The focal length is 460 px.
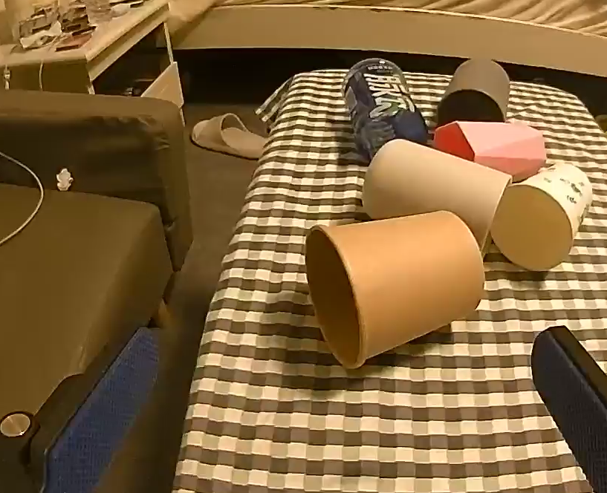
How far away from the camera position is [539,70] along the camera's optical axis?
1.354m

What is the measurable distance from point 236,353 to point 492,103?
0.320m

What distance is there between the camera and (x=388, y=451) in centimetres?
24.2

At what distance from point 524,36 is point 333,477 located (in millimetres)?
1308

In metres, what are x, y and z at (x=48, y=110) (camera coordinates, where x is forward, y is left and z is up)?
(0.687, 0.452, 0.223)

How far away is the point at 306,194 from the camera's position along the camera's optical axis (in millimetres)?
401

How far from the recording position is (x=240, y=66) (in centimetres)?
160.3

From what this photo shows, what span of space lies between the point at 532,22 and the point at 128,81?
1.203m

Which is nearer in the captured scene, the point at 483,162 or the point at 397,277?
the point at 397,277

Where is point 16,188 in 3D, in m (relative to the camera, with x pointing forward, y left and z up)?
(0.755, 0.558, 0.095)

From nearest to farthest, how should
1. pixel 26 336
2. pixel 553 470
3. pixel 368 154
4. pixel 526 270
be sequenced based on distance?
1. pixel 553 470
2. pixel 526 270
3. pixel 368 154
4. pixel 26 336

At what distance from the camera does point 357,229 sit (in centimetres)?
25.5

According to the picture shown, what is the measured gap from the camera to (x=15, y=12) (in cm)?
84.4

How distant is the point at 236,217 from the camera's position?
1140 mm

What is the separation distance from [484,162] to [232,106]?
128.2 cm

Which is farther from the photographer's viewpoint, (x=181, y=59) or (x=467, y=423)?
(x=181, y=59)

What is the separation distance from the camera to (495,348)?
28.4 cm

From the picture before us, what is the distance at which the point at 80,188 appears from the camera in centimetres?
75.8

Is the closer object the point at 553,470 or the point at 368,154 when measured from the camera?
the point at 553,470

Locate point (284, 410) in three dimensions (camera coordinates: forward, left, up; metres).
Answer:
(0.263, 0.012, -0.099)

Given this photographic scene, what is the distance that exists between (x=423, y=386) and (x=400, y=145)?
178 mm

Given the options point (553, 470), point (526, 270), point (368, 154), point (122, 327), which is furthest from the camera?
point (122, 327)

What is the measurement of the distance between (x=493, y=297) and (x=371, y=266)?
0.426 ft
